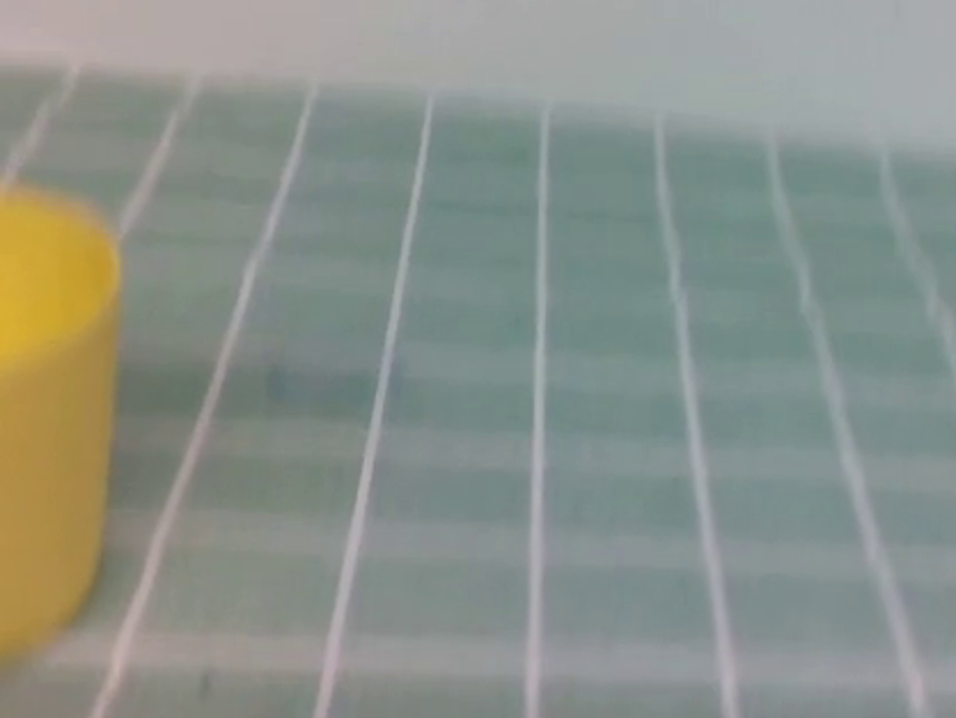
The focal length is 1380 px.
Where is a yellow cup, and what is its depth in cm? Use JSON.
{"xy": [24, 414], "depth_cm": 28.8}
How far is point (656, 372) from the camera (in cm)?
45.7
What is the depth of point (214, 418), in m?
0.41
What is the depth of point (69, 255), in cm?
33.0
